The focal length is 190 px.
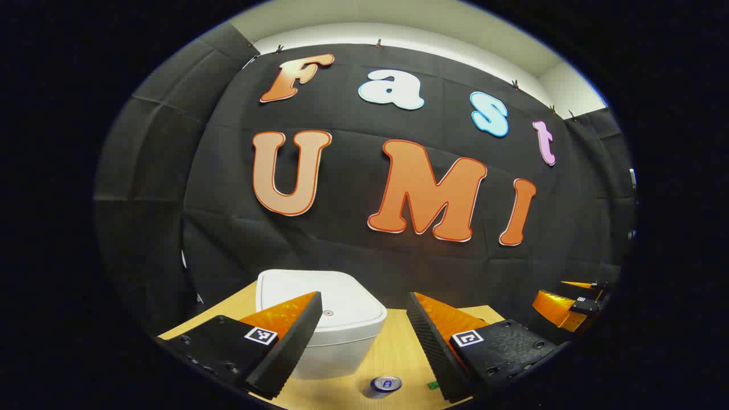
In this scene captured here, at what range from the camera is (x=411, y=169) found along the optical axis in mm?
554

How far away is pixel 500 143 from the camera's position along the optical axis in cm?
51.0

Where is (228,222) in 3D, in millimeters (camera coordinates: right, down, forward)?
(-546, 65, 580)

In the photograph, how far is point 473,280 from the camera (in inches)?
23.28

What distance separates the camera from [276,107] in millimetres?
551

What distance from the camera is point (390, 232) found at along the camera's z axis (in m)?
0.58

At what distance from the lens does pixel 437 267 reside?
59.5 cm

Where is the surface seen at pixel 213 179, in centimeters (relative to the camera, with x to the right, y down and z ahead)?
(-61.3, -13.5, 54.6)

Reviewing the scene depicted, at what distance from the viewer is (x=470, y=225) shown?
0.56 metres

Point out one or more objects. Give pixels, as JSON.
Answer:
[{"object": "wooden desktop", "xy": [398, 347]}, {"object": "pop can", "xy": [385, 384]}, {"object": "white garbage bin", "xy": [336, 347]}]

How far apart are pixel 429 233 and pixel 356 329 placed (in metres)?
0.44

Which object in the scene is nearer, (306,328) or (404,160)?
(306,328)

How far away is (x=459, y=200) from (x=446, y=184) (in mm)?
79

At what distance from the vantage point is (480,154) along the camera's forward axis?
52.2 cm

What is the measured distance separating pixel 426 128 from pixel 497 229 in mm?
499

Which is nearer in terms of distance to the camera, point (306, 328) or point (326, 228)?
point (306, 328)

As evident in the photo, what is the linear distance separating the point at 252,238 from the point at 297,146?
1.430 ft
